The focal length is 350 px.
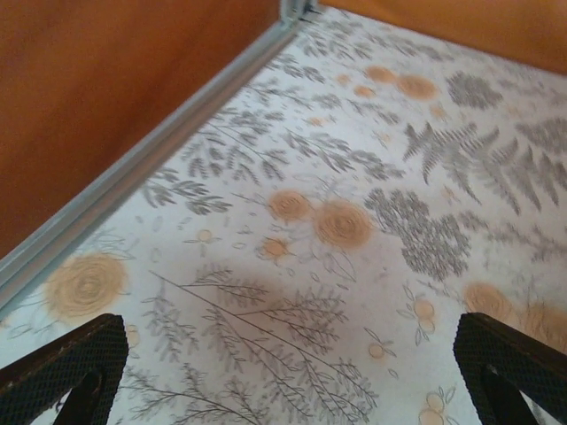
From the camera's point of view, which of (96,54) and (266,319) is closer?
(266,319)

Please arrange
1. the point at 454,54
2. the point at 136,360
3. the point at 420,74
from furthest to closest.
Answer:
the point at 454,54 → the point at 420,74 → the point at 136,360

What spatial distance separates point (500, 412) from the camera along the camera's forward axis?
7.9 centimetres

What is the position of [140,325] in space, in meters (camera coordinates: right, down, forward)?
(-0.084, 0.067, 0.202)

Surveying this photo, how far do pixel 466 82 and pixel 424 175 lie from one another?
0.16 meters

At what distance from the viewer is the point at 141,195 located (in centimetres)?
25.7

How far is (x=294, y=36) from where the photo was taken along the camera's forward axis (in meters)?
0.41

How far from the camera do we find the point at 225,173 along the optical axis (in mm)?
272

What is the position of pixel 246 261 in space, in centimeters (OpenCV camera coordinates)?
(-2.5, 3.3, 22.9)

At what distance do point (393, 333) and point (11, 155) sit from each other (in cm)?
27.8

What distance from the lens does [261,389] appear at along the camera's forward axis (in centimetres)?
18.5

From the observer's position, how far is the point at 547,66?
417 millimetres

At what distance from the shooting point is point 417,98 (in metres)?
0.34

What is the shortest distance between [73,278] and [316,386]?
162 mm

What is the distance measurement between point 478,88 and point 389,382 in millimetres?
315

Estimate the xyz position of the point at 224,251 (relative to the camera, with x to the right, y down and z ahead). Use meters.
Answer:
(-0.040, 0.026, 0.233)

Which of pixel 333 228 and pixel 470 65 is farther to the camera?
pixel 470 65

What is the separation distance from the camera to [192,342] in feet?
0.65

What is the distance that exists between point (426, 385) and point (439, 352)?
0.070 ft

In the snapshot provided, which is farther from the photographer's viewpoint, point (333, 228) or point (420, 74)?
point (420, 74)

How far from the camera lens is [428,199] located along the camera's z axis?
0.27 metres

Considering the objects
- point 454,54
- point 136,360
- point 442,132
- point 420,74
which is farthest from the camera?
point 454,54

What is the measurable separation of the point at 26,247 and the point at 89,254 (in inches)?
1.77
